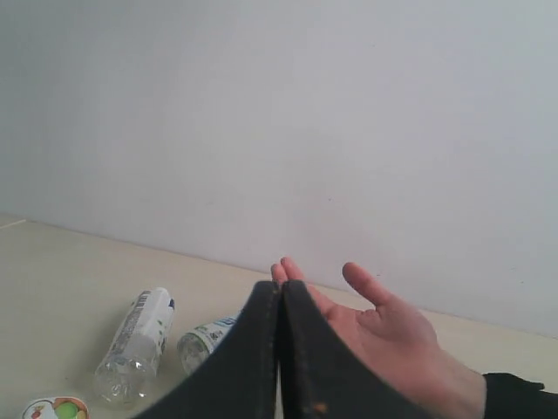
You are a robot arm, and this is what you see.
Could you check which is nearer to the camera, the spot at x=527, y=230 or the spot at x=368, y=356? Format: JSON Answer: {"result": "spot at x=368, y=356"}
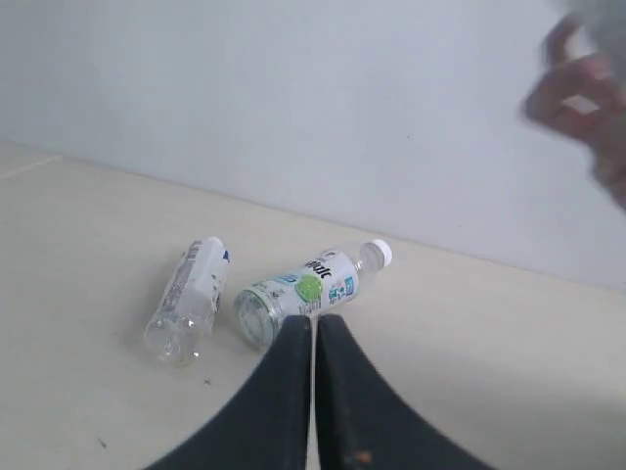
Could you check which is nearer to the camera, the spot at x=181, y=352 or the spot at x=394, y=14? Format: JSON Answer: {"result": "spot at x=181, y=352"}
